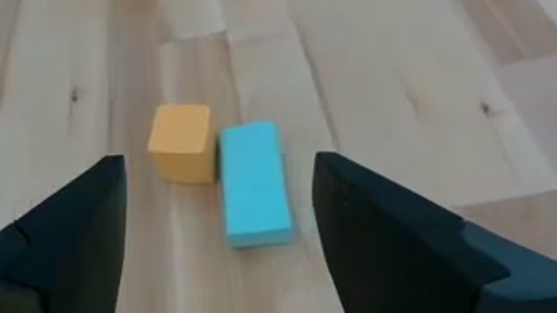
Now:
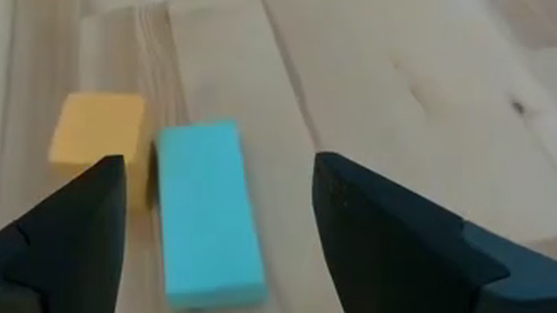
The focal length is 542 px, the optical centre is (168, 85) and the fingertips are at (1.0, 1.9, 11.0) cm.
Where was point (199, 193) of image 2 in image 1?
[248, 172]
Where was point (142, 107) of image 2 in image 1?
[208, 114]
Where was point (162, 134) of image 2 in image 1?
[223, 132]
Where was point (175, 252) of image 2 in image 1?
[233, 209]
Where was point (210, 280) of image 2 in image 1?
[256, 227]
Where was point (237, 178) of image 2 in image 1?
[275, 162]
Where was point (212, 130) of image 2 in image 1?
[259, 129]
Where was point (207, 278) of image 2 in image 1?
[253, 225]
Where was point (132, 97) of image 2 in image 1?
[201, 106]
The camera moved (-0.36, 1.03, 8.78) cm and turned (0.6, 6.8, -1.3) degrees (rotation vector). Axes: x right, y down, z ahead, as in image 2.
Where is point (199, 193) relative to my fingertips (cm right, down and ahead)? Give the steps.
Match in image 1: (248, 172)
Lens distortion: small
Corrected for the turn = (248, 172) rotated by (-0.6, -6.8, 1.3) degrees = (181, 178)
Parallax in x = 181 - 199 = -18 px
Pixels from centre = 181 - 168 = 13 px
Depth = (focal length * move right - pixels from centre * move ahead) / parallax = (542 * (-0.36) - 13 * 8.78) / (-18) = (-195.12 - 114.14) / (-18) = -309.26 / (-18) = 17.2 cm
Right of the camera = (x - centre x) * depth / focal length = (199 - 168) * 17.2 / 542 = 1.0 cm
Down from the camera = (y - centre y) * depth / focal length = (193 - 85) * 17.2 / 542 = 3.4 cm
From the fingertips = (right, down, depth) - fingertips = (1.0, 3.4, 17.2) - (1.0, 1.9, 11.0) = (0.0, 1.5, 6.2) cm
Would closing now pinch that exact spot? no
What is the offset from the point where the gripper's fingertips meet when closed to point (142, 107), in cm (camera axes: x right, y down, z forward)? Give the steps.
Match in image 1: (208, 114)
Lens distortion: small
Corrected for the turn = (208, 114) rotated by (-0.6, -6.8, 1.3) degrees = (143, 120)
Parallax in y = 120 - 107 = 13 px
Pixels from centre = 120 - 85 = 35 px
Depth = (focal length * move down - pixels from centre * move ahead) / parallax = (542 * 1.03 - 35 * 8.78) / 13 = (558.26 - 307.3) / 13 = 250.96 / 13 = 19.3 cm
Right of the camera = (x - centre x) * depth / focal length = (142 - 168) * 19.3 / 542 = -0.9 cm
Down from the camera = (y - centre y) * depth / focal length = (107 - 85) * 19.3 / 542 = 0.8 cm
From the fingertips = (right, down, depth) - fingertips = (-0.9, 0.8, 19.3) - (1.0, 1.9, 11.0) = (-1.9, -1.1, 8.3) cm
Would closing now pinch that exact spot? no
